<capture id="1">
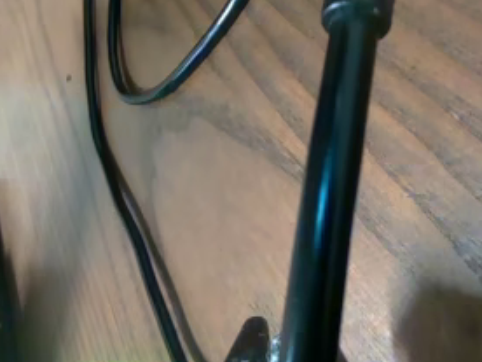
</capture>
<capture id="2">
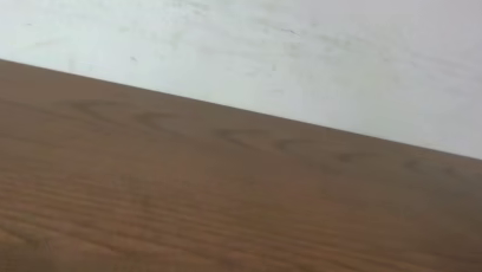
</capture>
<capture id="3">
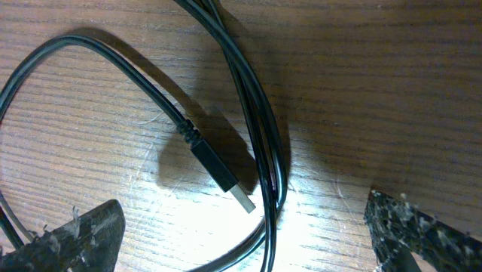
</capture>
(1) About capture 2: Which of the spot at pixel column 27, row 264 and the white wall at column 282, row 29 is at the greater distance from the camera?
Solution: the white wall at column 282, row 29
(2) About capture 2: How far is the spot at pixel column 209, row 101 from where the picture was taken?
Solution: roughly 0.616 m
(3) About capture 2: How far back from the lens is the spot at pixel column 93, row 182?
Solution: roughly 0.361 m
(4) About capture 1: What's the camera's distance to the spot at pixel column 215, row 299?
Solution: roughly 0.158 m
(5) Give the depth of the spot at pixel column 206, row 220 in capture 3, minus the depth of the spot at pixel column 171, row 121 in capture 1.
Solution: -0.080 m
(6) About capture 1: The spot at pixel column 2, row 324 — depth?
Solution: roughly 0.330 m
